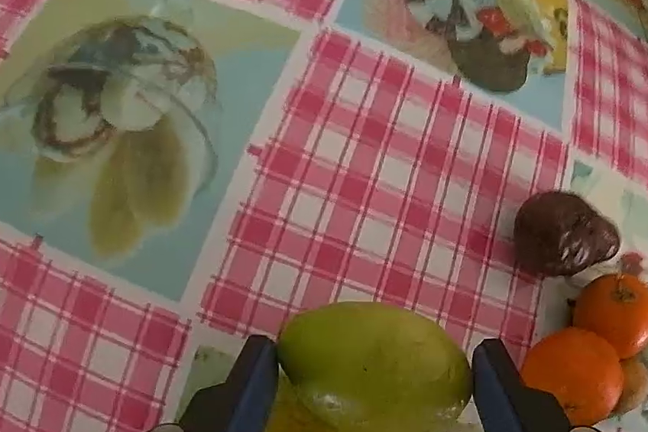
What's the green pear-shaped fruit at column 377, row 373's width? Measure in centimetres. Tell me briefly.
Close to 4.6 cm.
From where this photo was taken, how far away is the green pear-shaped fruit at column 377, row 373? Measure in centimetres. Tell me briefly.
I'd say 10.5 cm.
